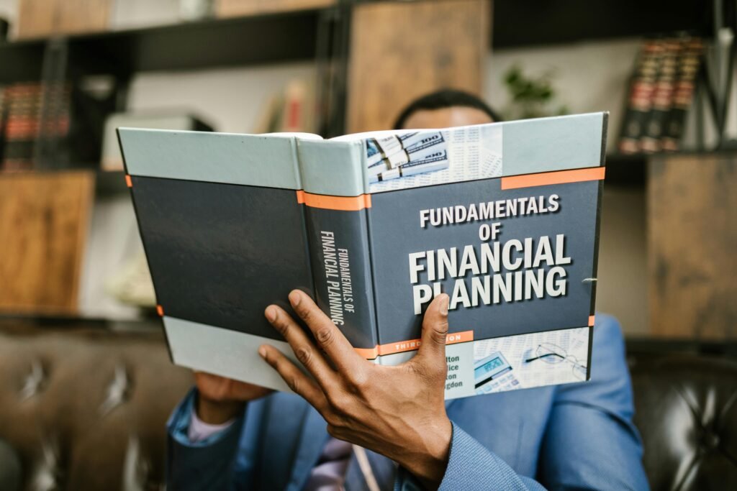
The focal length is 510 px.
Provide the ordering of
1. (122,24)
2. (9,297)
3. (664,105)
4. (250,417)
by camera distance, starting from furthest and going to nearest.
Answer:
(122,24) → (9,297) → (664,105) → (250,417)

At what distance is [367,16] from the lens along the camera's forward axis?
1.42 metres

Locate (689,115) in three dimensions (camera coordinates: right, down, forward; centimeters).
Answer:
(87, -35, 139)

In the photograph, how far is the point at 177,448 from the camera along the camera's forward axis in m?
0.83

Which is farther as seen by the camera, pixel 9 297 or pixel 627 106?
pixel 9 297

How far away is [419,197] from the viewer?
0.53 m

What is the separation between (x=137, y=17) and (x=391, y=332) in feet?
6.50

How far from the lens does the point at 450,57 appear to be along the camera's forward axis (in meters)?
1.34

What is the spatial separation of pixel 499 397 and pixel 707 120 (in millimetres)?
1066

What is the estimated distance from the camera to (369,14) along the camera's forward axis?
4.66ft

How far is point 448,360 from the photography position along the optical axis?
589 millimetres

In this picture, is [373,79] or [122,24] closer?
[373,79]

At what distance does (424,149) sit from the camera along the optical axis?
51 cm

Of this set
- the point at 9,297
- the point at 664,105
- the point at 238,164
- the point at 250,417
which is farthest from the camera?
the point at 9,297

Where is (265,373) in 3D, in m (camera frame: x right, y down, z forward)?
(-0.13, 0.16, 0.65)

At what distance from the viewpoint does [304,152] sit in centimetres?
51

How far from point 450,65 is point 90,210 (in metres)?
1.19

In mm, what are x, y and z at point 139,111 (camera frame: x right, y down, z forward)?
(-883, -517, 1979)

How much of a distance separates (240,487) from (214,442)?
8.4 inches

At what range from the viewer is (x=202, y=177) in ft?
1.94

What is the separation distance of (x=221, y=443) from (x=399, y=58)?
1047mm

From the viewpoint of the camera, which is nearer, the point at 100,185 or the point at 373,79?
the point at 373,79

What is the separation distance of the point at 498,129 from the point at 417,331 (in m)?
0.23
